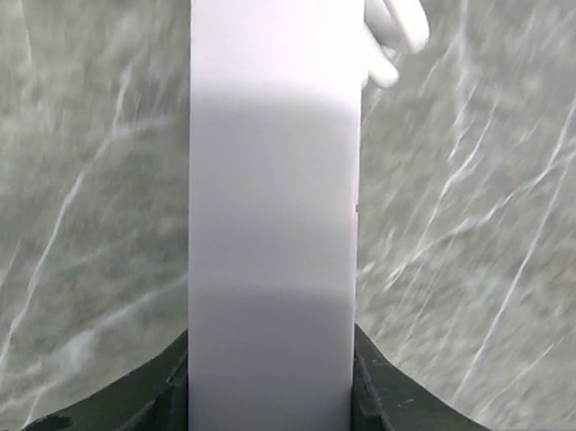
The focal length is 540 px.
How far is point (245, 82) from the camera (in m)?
0.093
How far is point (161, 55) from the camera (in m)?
0.225
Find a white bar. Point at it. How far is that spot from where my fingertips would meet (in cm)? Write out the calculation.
Where the fingertips would meet: at (281, 327), depth ≈ 14.9 cm
White bar: at (275, 29), depth ≈ 9.2 cm
Forward = object depth - fingertip depth = 9.2 - 14.9 = -5.7 cm
Right of the fingertips ≈ 0.1 cm
Down from the fingertips ≈ -5.9 cm
Total distance = √(forward² + right² + down²) = √((-5.7)² + 0.1² + (-5.9)²) = 8.2 cm
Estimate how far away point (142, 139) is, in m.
0.228
